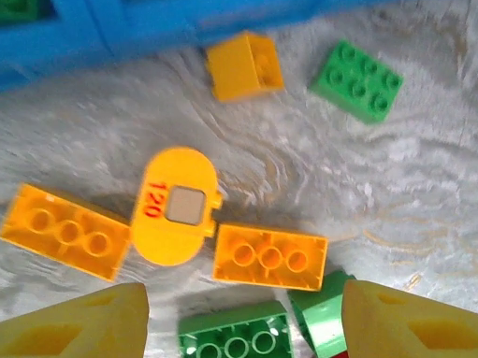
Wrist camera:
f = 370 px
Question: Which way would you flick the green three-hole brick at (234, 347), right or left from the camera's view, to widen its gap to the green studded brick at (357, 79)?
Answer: left

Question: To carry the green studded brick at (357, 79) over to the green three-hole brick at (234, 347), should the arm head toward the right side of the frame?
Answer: no

